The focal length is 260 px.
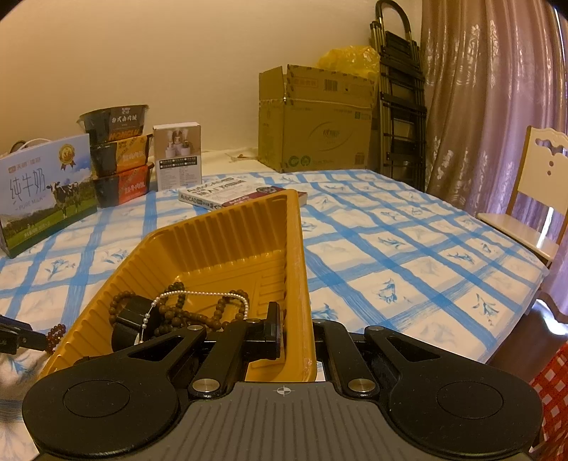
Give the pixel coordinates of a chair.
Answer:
[533,199]

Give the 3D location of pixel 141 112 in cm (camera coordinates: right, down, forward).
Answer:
(-38.2, -35.9, 57.6)

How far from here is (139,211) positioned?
54.8 centimetres

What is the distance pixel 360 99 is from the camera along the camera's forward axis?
0.91 m

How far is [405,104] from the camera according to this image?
4.730ft

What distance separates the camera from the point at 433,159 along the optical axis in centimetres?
159.5

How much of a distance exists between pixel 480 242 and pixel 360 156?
66.2 cm

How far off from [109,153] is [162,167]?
0.539 ft

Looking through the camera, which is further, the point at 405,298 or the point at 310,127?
the point at 310,127

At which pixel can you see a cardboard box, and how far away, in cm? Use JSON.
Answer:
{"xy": [316, 121], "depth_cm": 88.7}

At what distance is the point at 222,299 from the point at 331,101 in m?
0.89

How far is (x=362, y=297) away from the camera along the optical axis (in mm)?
323

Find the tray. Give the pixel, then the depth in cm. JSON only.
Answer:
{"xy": [220, 241], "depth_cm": 33.0}

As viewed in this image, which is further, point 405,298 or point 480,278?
point 480,278

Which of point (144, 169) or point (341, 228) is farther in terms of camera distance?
point (144, 169)

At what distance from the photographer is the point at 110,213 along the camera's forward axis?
53.4 cm

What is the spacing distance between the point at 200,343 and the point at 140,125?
72.0 centimetres

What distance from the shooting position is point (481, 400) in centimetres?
4.1

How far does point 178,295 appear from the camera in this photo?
11.28 inches

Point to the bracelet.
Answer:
(55, 335)

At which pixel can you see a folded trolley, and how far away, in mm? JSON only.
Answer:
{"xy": [401, 99], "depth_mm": 1415}

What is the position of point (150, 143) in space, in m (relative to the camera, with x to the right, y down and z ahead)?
(-0.370, -0.282, 0.635)
